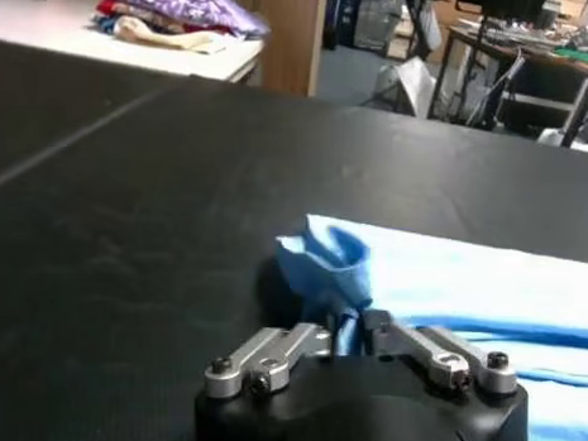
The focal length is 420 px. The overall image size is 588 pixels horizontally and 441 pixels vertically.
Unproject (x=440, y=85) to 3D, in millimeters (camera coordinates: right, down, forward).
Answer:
(1105, -1017, 3034)

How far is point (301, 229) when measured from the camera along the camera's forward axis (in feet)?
0.995

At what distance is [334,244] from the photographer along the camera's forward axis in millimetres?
250

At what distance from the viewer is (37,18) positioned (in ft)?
2.577

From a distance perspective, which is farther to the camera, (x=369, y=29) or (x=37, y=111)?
(x=369, y=29)

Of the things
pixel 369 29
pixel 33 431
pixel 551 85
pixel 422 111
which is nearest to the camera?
pixel 33 431

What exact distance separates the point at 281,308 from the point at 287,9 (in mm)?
976

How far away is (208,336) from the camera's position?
0.683 feet

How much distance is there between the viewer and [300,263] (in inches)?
9.66

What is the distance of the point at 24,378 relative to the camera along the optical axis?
0.179m

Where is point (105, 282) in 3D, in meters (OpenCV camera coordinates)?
(-0.100, 0.033, 0.232)

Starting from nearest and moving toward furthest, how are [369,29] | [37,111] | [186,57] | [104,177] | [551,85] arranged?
[104,177] < [37,111] < [186,57] < [551,85] < [369,29]

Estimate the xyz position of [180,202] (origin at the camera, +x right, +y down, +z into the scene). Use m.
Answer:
(-0.082, -0.013, 0.310)

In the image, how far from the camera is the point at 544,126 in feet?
11.743

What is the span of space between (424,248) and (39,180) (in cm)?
27.4

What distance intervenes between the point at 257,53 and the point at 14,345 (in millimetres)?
821

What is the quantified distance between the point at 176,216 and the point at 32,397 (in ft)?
0.470

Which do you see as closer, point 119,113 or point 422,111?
point 119,113

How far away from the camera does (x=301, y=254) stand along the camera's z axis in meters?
0.250

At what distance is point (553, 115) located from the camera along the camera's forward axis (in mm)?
3503

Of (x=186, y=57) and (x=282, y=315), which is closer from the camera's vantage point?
(x=282, y=315)

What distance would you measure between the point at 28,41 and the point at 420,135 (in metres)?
0.590

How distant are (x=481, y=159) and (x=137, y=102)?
39.7 centimetres
